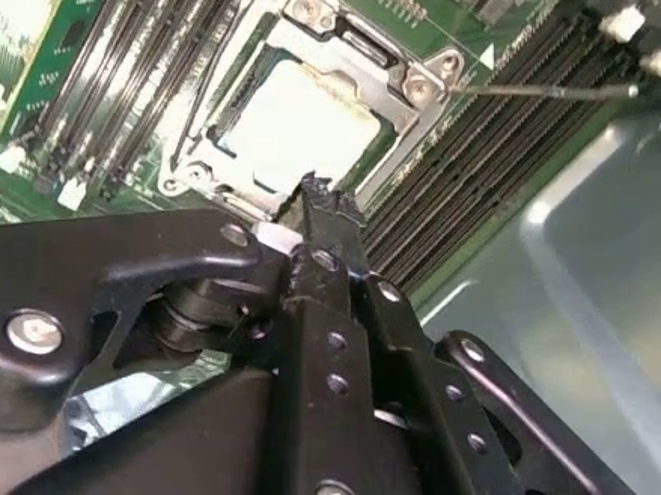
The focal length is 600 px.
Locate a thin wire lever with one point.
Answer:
(548,91)

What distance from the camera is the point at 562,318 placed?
0.663ft

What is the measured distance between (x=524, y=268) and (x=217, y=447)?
179 millimetres

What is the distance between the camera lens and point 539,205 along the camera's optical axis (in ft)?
0.78

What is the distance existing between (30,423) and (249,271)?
0.178 feet

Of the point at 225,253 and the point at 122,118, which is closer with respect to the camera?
the point at 225,253

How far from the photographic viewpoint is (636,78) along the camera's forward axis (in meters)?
0.21

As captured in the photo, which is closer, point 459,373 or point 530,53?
point 459,373

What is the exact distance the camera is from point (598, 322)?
0.19 m

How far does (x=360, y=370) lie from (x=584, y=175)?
0.566 feet

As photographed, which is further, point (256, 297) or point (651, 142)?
point (651, 142)

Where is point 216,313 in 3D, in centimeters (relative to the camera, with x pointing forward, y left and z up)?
(10.9, 2.1, -1.2)

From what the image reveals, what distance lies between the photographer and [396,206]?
0.23 m

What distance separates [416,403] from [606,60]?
164mm

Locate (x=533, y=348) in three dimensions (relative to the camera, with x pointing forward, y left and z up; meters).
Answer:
(0.205, -0.067, -0.034)

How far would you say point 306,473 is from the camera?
6.4 cm

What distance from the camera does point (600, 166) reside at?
22.7 cm

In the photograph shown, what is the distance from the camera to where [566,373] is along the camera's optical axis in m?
0.19
